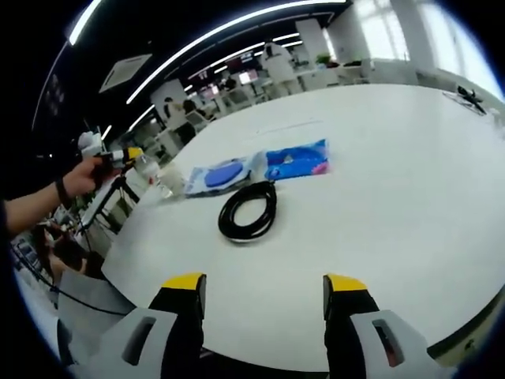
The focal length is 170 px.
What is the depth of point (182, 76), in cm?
355.7
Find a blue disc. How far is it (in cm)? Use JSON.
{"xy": [218, 177], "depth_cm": 39.3}
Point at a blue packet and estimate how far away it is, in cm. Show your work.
Position in the image: (305, 159)
Edge pixels: (267, 165), (327, 155)
Size in pixels = sqrt((327 - 267)^2 + (165 - 155)^2) = 61 px
Actual size ≈ 12.3 cm
Distance = focal length * actual size / size in pixels = 170 * 12.3 / 61 = 34.3 cm
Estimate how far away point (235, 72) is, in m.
2.626
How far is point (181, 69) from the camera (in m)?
3.406
